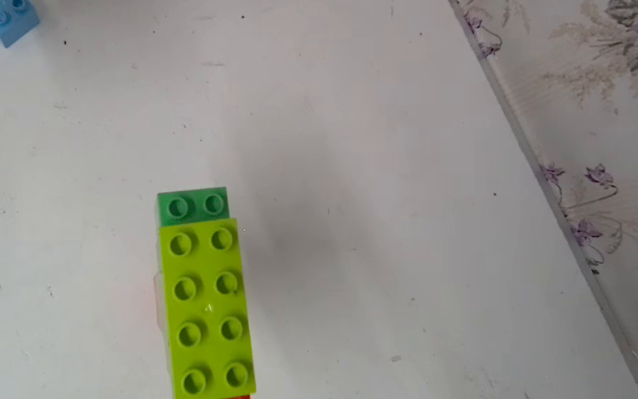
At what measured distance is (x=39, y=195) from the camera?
29.7 cm

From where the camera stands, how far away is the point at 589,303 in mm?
458

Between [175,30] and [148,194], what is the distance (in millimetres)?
125

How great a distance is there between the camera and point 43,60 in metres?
0.31

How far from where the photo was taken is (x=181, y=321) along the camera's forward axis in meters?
0.18

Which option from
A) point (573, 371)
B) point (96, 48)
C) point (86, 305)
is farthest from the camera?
point (573, 371)

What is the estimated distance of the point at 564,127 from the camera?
462 mm

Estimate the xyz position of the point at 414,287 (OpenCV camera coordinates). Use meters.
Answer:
(0.070, 0.064, 0.396)

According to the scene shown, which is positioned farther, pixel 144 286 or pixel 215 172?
pixel 215 172

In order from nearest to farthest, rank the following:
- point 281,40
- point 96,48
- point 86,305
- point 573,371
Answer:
point 86,305 → point 96,48 → point 281,40 → point 573,371

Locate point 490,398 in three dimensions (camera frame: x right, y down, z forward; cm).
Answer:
(12.6, 14.3, 40.6)

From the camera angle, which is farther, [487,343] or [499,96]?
[499,96]

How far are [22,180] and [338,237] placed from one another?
236mm

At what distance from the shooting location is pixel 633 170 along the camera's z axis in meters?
0.43

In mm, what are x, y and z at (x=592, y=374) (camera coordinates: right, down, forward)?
(216, 132, 446)

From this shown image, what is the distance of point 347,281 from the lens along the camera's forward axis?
37.5cm

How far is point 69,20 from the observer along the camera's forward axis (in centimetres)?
32.3

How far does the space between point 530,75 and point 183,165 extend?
1.044 feet

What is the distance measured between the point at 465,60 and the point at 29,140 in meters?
0.37

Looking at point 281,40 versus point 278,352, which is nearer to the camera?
point 278,352

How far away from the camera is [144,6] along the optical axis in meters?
0.35

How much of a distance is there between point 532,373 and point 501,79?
0.24 meters

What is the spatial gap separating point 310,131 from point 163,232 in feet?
0.73
